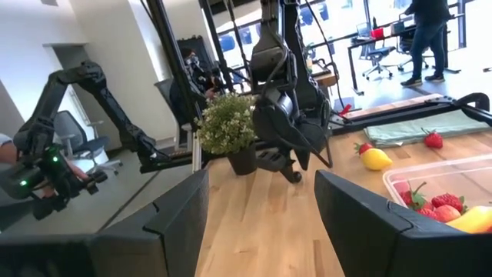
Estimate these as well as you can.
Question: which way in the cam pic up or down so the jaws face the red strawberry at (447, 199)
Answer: down

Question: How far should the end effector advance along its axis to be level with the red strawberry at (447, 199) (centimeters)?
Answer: 19.9 centimeters

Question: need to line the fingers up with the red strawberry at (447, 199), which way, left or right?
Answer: right

